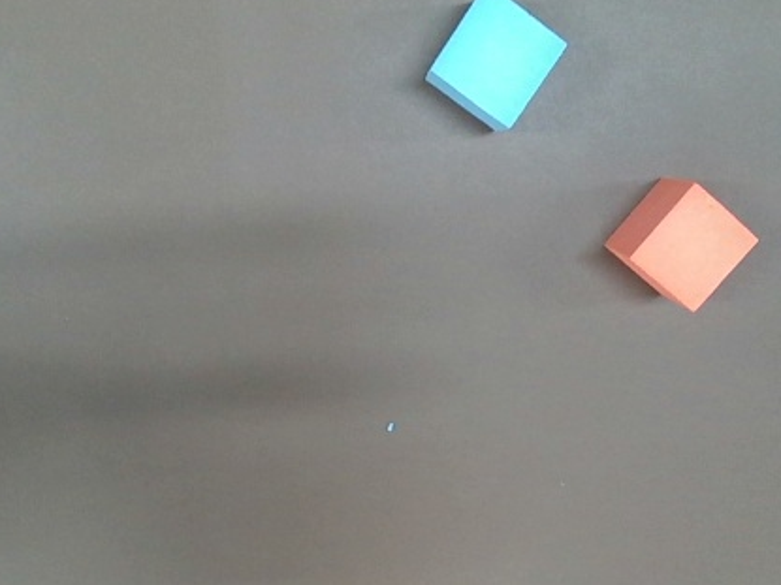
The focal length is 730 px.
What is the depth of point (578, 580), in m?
0.612
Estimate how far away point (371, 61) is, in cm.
48.5
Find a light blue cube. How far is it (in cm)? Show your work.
Position in the image: (492, 66)
Edge pixels: (455, 32), (540, 88)
Apparent size = √((540 - 455)² + (88 - 32)²) = 102 px
Real size ≈ 6.0 cm
Distance = focal length × real size / apparent size = 730 × 6.0 / 102 = 42.9 cm
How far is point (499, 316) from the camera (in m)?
0.541
